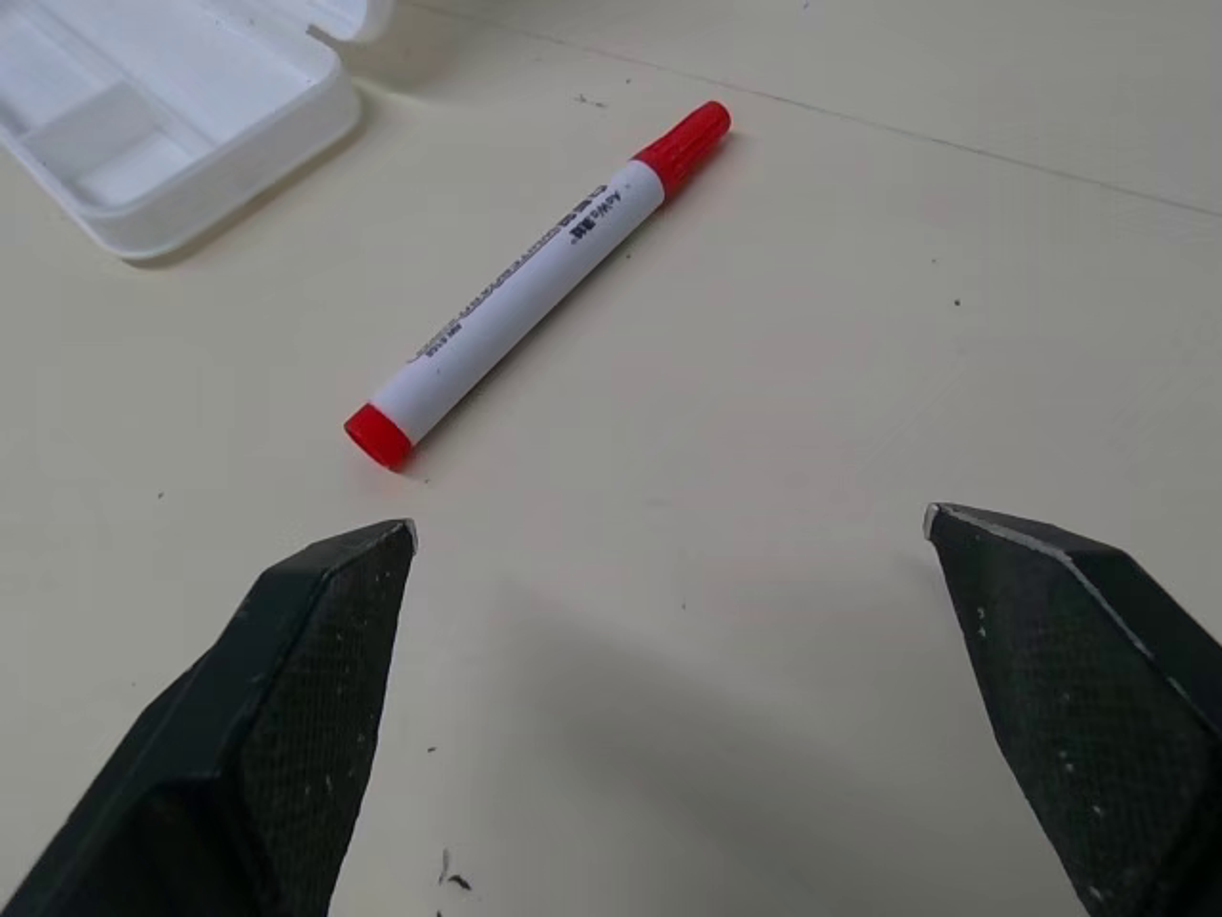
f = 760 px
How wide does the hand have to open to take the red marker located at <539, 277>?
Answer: Maybe 1.4 cm.
